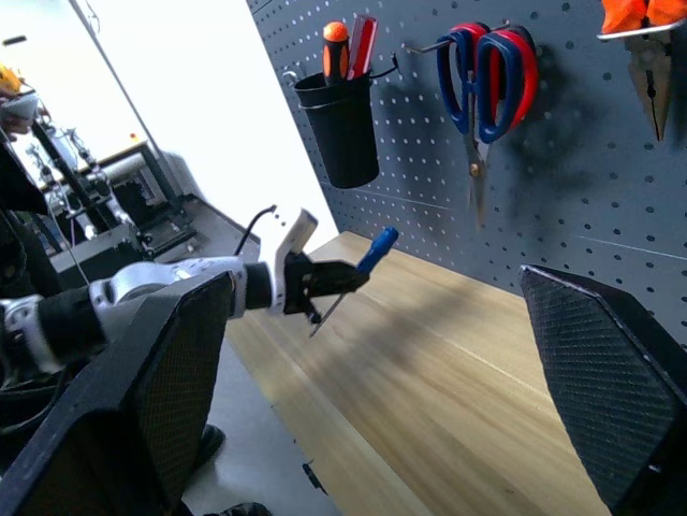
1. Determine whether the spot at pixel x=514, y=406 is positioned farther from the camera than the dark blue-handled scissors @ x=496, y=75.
yes
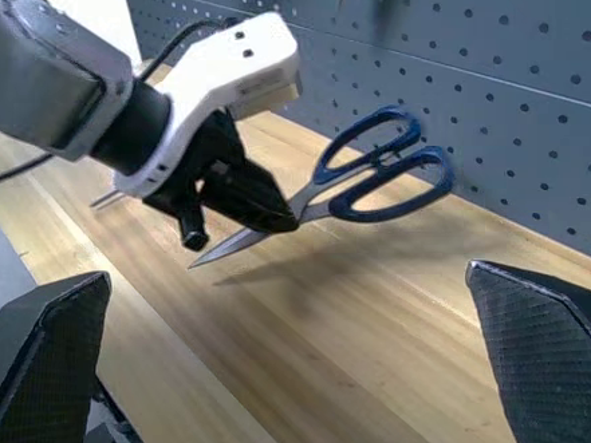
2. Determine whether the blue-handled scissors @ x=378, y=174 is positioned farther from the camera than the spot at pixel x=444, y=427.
yes
